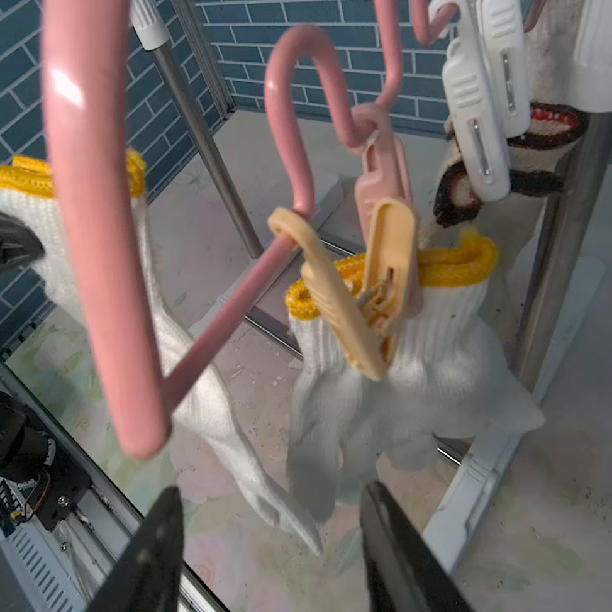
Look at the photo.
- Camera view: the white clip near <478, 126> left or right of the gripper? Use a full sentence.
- Relative to the end effector, the white clip near <478, 126> falls on the right.
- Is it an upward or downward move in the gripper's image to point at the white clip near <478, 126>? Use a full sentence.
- As shown by the wrist cam, the gripper reaches the white clip near <478, 126> in aim by moving up.
